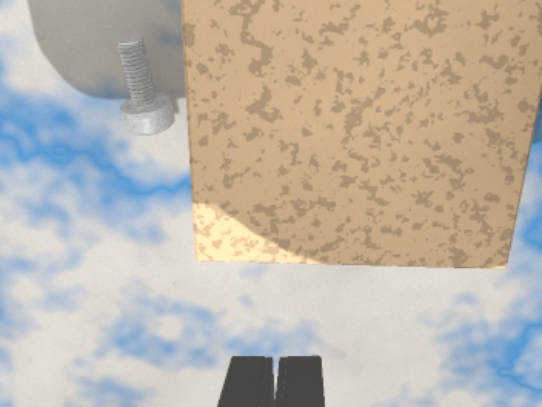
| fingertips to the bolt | 0.131 m |
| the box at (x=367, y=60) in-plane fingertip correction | right by 0.015 m, up by 0.028 m |
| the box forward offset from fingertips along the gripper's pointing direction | 0.067 m |
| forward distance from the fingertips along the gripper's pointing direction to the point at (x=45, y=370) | 0.140 m |
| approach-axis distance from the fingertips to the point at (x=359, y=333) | 0.141 m |
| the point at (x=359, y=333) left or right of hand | right |
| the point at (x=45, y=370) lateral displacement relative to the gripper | left by 0.105 m |
